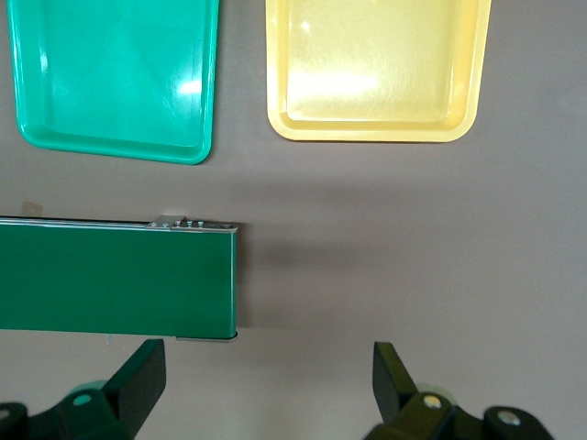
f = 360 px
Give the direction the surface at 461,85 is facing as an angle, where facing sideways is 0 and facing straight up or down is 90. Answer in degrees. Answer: 41
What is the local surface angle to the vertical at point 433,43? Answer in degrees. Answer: 90
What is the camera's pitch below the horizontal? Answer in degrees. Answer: 76
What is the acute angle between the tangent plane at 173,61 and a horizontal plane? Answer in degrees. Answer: 0
